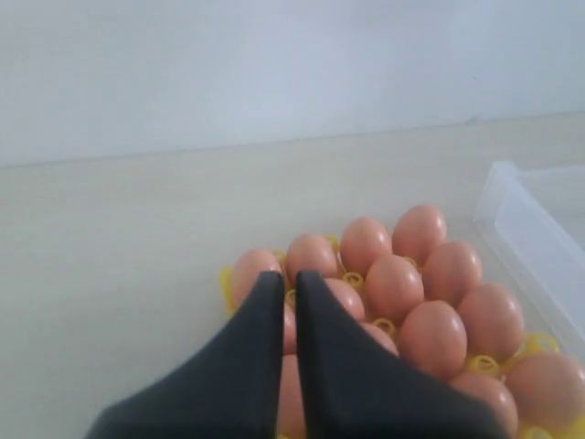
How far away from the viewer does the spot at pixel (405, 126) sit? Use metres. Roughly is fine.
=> 0.67 metres
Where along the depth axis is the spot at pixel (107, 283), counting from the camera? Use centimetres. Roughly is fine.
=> 43 centimetres
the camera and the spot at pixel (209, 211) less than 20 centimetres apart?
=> No
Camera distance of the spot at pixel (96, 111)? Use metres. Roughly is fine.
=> 0.58 metres
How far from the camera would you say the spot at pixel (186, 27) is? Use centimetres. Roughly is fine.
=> 52 centimetres
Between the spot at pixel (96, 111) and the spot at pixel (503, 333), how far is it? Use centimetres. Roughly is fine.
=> 51 centimetres
